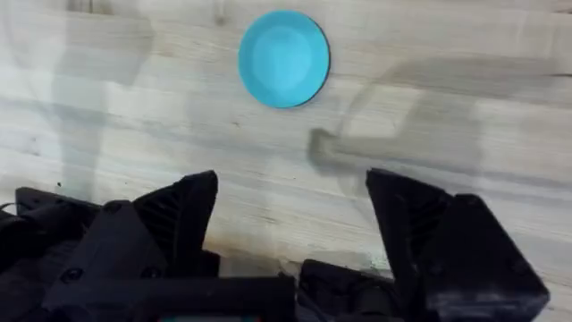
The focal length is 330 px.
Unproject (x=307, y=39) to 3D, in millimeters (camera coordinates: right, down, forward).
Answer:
(21, -138, 387)

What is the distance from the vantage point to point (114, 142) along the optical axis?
0.493 m

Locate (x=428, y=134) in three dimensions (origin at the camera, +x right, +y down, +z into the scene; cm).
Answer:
(16.1, -2.5, 38.0)

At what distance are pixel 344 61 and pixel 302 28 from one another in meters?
0.063

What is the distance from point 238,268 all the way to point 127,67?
33.0 centimetres

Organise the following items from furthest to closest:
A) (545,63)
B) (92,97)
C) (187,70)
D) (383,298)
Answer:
1. (92,97)
2. (187,70)
3. (383,298)
4. (545,63)

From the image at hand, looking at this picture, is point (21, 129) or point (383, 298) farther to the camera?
point (21, 129)

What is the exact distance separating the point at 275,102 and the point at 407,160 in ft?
0.574

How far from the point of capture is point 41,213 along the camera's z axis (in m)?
0.485

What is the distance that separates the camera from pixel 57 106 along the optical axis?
50.6 cm

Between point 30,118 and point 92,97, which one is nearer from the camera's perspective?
point 92,97

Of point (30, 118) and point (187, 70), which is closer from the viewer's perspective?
point (187, 70)

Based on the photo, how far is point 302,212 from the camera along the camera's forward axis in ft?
1.438

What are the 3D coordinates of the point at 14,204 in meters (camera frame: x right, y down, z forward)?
(-0.478, 0.084, 0.568)

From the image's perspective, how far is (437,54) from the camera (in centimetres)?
36.2

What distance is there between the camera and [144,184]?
1.621ft

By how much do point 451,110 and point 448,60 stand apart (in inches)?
2.18

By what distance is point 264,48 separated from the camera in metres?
0.403

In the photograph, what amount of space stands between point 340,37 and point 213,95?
18.0cm

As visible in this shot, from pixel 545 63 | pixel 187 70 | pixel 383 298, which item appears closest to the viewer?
pixel 545 63

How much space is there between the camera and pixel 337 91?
397mm

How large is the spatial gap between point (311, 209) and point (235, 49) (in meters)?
0.230

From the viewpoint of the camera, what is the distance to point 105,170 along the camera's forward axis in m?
0.506
